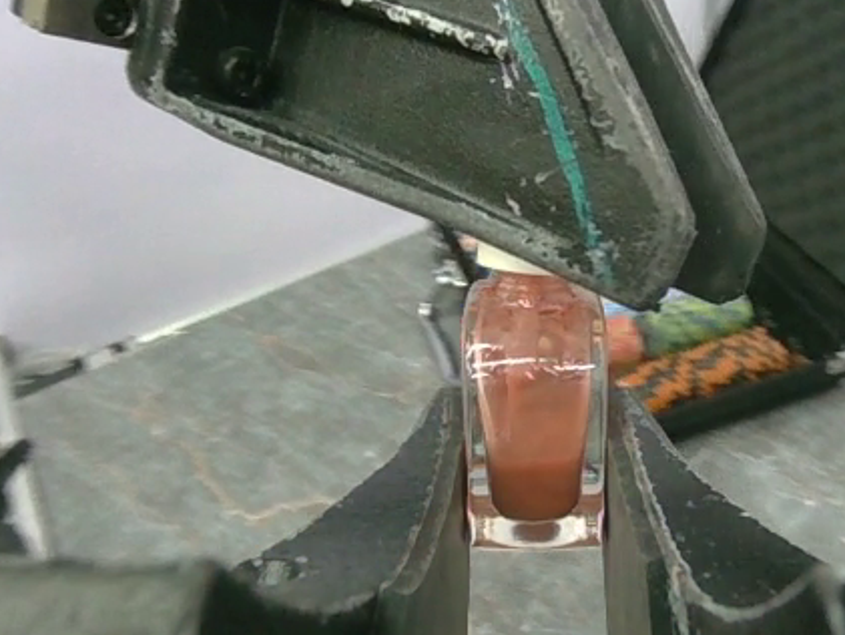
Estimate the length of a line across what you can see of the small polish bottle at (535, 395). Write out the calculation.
True size ≈ 2.0 cm
Edges: (464, 395), (605, 395)
Apparent size = 605 − 464 = 141 px
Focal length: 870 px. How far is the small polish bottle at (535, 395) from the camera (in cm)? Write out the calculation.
Depth = focal length × true size ÷ apparent size = 870 × 2.0 ÷ 141 = 12.3 cm
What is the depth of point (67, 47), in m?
0.589
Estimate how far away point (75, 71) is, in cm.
59.9
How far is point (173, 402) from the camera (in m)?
0.589
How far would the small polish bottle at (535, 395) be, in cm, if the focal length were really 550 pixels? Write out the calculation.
Depth = focal length × true size ÷ apparent size = 550 × 2.0 ÷ 141 = 7.8 cm
